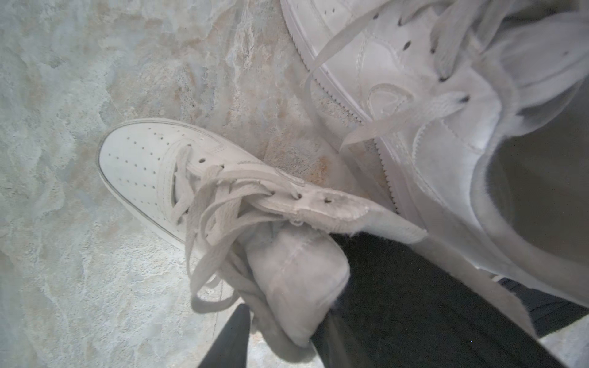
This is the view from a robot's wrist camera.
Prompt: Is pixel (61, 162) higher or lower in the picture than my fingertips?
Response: higher

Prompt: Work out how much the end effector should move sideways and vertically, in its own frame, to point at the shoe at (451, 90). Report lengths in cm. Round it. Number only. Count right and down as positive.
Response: [7, -9]

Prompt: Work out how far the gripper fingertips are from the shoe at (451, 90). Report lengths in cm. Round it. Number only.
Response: 11

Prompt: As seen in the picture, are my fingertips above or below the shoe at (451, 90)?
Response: below

